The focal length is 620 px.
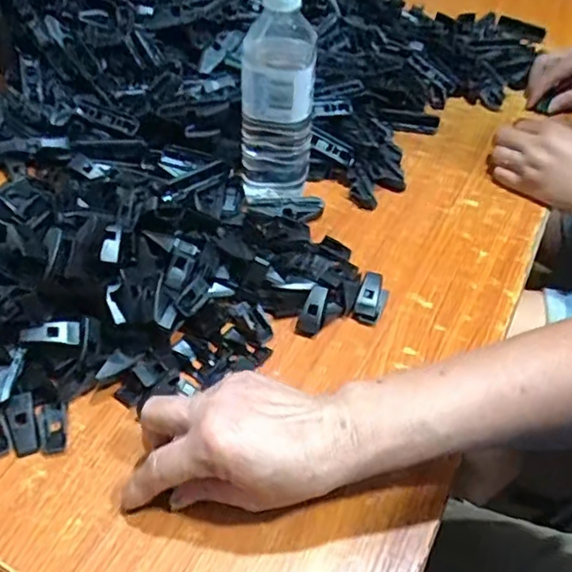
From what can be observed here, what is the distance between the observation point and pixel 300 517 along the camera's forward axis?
396 millimetres

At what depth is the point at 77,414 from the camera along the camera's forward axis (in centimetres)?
44.2

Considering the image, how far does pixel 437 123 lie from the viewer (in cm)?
75.2

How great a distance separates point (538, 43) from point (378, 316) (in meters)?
0.64

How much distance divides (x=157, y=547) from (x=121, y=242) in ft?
0.73

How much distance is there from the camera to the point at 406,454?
1.161ft

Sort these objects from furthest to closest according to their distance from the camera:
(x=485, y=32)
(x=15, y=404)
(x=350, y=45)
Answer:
(x=485, y=32) → (x=350, y=45) → (x=15, y=404)

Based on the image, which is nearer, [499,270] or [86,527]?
[86,527]

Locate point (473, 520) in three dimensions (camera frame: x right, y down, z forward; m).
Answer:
(0.157, 0.197, 0.526)

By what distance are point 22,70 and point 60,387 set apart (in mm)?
438

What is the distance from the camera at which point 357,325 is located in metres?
0.51

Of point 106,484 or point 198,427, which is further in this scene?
point 106,484

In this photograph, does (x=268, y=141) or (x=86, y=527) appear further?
(x=268, y=141)

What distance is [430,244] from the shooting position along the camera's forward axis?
594 mm

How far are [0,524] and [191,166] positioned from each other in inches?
14.31

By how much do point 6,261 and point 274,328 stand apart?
21.1 centimetres

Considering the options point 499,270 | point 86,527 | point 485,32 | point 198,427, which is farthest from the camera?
point 485,32

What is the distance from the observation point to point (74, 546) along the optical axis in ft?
1.24

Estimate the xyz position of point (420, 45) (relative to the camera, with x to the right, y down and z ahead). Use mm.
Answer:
(185, -331, 843)

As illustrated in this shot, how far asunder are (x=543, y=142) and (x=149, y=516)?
511 millimetres

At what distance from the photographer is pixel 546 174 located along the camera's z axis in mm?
631

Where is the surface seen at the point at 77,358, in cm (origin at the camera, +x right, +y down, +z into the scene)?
(-15.6, 5.4, 45.8)

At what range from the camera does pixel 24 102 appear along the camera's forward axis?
26.98 inches
